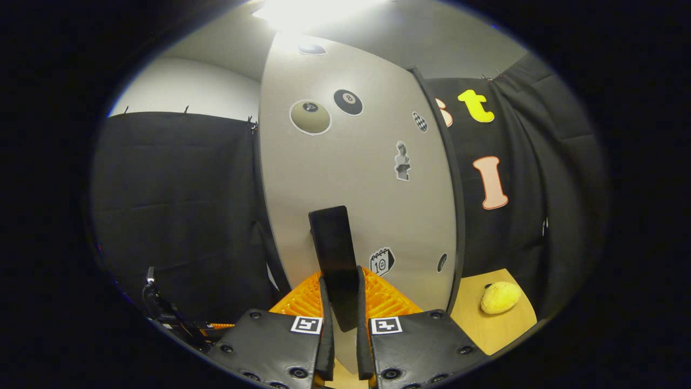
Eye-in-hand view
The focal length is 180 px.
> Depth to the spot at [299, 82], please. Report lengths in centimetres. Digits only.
13.5
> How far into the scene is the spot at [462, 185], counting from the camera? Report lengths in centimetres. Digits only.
70.0
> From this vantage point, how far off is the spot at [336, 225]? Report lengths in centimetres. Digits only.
12.0
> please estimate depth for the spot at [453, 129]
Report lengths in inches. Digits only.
27.6
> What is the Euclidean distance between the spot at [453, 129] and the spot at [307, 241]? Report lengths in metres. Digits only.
0.933
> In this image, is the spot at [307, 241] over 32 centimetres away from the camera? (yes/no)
No
